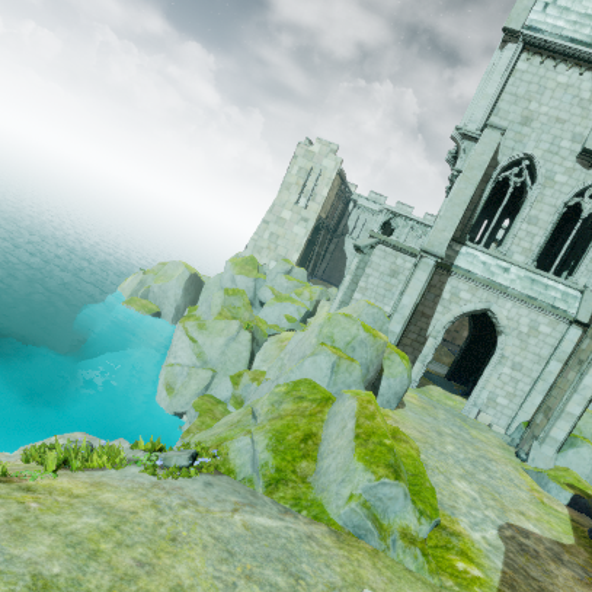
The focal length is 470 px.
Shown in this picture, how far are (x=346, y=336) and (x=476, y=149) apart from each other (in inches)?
447

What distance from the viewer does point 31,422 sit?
21814 mm

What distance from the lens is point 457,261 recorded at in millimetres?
22175

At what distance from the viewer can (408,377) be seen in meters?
16.5

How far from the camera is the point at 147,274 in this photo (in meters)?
48.2

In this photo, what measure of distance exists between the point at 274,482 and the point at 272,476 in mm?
193

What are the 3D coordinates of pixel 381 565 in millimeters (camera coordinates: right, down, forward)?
(1274, 4029, 6543)

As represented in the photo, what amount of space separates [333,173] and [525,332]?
30345 mm

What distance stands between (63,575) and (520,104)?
24.6m

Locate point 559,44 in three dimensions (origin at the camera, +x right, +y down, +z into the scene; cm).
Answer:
(1079, -1015, 2188)

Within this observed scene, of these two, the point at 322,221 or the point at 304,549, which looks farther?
the point at 322,221

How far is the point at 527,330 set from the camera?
21.5m

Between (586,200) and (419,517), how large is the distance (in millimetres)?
19143

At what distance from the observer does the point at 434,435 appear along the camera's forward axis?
51.7 feet

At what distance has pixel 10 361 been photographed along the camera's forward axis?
29804mm

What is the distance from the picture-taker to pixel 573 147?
22.0 meters

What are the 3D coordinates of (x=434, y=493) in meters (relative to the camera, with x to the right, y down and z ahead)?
(2.59, 3.77, 8.55)

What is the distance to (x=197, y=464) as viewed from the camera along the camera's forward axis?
285 inches

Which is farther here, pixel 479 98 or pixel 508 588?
pixel 479 98

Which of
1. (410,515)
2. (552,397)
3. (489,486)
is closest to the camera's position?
(410,515)

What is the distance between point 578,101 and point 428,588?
2214 centimetres

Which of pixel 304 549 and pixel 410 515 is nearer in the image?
pixel 304 549

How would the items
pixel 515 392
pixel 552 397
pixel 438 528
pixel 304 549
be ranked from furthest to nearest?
pixel 515 392, pixel 552 397, pixel 438 528, pixel 304 549
